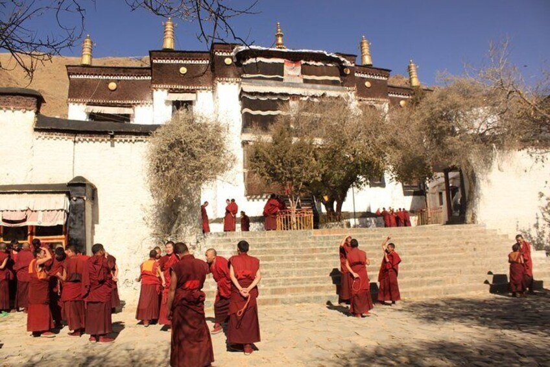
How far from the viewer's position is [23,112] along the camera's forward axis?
1199 cm

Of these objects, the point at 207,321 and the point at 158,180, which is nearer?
the point at 207,321

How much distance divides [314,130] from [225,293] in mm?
14195

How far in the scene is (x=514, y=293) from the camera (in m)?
9.47

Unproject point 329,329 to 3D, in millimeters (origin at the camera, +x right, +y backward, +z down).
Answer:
(961, -6738, 2548)

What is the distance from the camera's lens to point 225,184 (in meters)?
21.0

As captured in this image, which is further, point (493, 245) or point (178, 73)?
point (178, 73)

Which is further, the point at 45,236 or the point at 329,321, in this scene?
the point at 45,236

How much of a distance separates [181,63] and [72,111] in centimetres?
696

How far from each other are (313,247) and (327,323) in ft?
16.7

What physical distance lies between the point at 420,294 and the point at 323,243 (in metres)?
3.61

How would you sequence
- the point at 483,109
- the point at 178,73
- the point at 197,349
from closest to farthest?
the point at 197,349, the point at 483,109, the point at 178,73

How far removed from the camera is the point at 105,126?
41.3 feet

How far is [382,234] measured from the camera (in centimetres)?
1364

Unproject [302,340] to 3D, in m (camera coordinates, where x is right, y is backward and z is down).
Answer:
(0.43, -6.00, 2.45)

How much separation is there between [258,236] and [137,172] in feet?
14.7

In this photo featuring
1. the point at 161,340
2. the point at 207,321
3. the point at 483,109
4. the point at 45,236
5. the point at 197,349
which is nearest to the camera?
the point at 197,349

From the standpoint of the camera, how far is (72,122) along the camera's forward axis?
12.5m

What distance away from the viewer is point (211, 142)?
1349 cm

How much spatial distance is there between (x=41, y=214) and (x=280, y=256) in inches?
278

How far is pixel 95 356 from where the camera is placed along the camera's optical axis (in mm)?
5590

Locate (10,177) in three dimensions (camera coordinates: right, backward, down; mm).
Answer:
(-8024, -11664, -197)

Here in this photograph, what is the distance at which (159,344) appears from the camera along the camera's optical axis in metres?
6.19
